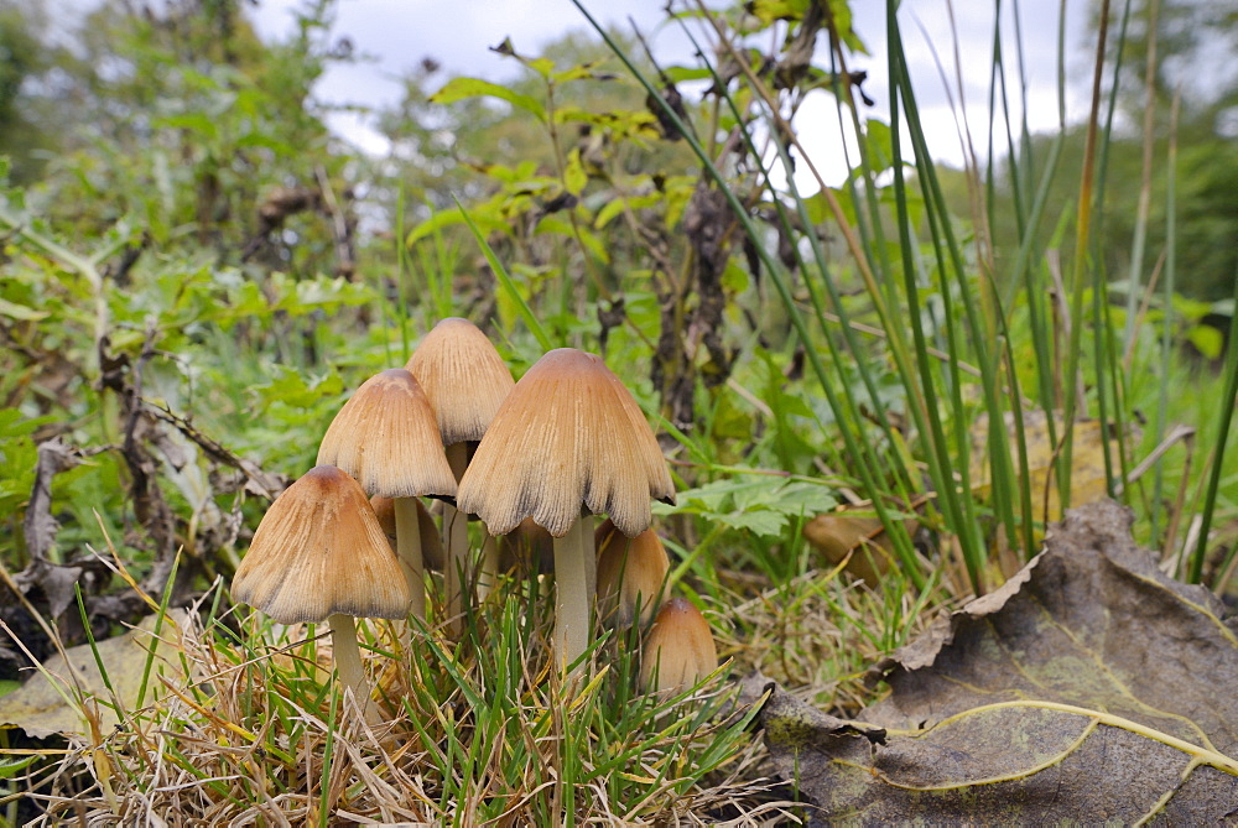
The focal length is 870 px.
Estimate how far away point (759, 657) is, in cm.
28.5
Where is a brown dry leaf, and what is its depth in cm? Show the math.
Pixel: (1045, 461)
Edge pixels: (972, 448), (1103, 470)
Span in the image = sqrt((1103 - 972)^2 + (470 - 448)^2) = 133 px
Actual span ≈ 5.4 cm
Depth = focal length * actual span / span in the image = 870 * 5.4 / 133 = 35.3 cm
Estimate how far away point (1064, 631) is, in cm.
25.1
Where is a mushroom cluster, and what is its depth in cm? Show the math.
Pixel: (489, 479)
Edge pixels: (259, 527), (671, 483)
Span in the image = sqrt((671 - 259)^2 + (527 - 483)^2) = 414 px
Actual span ≈ 9.8 cm
Depth = focal length * actual span / span in the image = 870 * 9.8 / 414 = 20.6 cm
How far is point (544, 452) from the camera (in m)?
0.196
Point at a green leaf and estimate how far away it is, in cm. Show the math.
Pixel: (508, 284)
Edge pixels: (456, 199), (550, 349)
Span in the image = sqrt((550 - 456)^2 + (349 - 199)^2) = 177 px
Actual span ≈ 5.1 cm
Depth = focal length * actual span / span in the image = 870 * 5.1 / 177 = 25.1 cm
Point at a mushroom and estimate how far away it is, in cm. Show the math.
Pixel: (568, 474)
Edge pixels: (566, 348), (568, 662)
Span in the image = sqrt((568 - 566)^2 + (662 - 348)^2) = 314 px
Actual span ≈ 7.2 cm
Depth = focal length * actual span / span in the image = 870 * 7.2 / 314 = 19.9 cm
